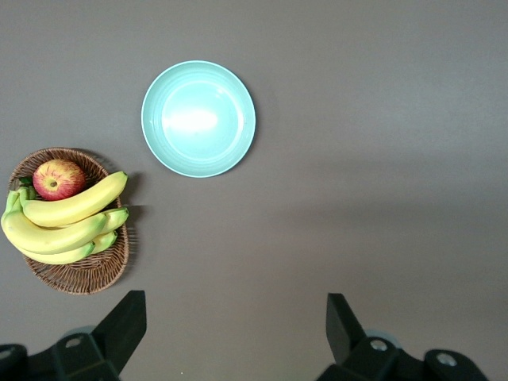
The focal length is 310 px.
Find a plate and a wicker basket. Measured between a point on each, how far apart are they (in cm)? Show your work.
Plate: pixel (198, 115), depth ≈ 54.8 cm
Wicker basket: pixel (92, 274), depth ≈ 60.0 cm
Offset across the image ≈ 37.0 cm
Depth offset = 60.0 - 54.8 = 5.2 cm
Total distance = √(offset across the image² + depth offset²) = √(37.0² + 5.2²) = 37.4 cm
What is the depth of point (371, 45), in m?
0.531
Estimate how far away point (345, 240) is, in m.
0.594
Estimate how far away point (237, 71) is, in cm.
54.0
